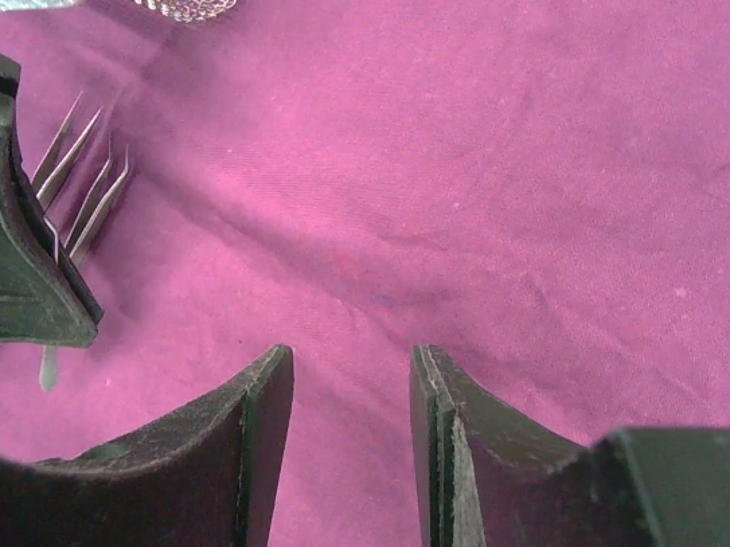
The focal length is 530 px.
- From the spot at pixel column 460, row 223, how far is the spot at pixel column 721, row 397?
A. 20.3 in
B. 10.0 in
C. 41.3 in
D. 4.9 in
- D. 4.9 in
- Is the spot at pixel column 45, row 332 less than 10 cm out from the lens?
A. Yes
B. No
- B. No
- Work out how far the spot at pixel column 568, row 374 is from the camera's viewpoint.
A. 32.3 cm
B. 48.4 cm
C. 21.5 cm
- C. 21.5 cm
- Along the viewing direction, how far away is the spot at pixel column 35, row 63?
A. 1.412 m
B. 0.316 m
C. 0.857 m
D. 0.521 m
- B. 0.316 m
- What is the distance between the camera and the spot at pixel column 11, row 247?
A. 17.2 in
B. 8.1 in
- B. 8.1 in
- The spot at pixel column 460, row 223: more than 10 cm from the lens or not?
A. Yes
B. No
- A. Yes
